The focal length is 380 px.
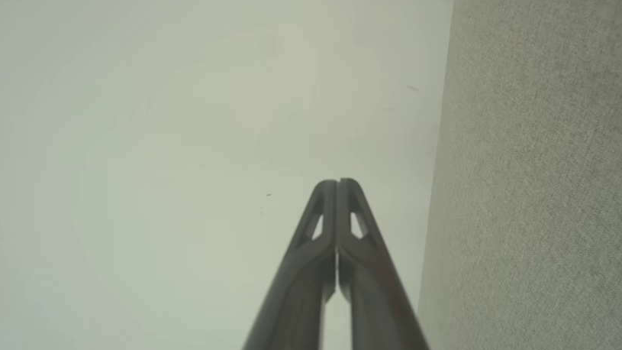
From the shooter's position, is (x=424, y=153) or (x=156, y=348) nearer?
(x=424, y=153)

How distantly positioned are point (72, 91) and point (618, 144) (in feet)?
2.190

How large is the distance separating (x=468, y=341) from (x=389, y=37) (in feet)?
1.324

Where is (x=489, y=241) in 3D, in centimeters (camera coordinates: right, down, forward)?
(15.4, 5.8, 30.8)

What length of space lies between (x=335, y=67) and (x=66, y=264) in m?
0.567

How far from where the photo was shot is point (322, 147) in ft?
1.991

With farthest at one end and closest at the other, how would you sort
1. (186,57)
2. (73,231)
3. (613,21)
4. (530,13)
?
(73,231), (186,57), (530,13), (613,21)

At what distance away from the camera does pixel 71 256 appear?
0.676 metres

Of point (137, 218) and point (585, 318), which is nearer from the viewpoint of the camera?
point (585, 318)

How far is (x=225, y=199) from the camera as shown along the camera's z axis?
2.147ft

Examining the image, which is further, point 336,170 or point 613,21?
point 336,170

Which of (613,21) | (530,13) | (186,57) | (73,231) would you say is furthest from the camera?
(73,231)

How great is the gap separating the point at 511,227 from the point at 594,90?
12.4 centimetres

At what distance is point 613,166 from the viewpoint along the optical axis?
0.164 meters

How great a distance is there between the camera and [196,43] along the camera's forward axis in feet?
1.820

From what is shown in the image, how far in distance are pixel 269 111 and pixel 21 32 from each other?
35.4 cm

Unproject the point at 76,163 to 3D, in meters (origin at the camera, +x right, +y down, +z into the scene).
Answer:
(-0.374, -0.019, 0.638)

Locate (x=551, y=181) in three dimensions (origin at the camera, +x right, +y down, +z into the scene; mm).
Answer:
(149, 4, 217)

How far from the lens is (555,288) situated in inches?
8.38

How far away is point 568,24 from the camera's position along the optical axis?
0.198 m

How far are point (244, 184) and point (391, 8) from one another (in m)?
0.355

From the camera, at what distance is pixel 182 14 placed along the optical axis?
0.541 m

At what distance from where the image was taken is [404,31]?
1.712 feet
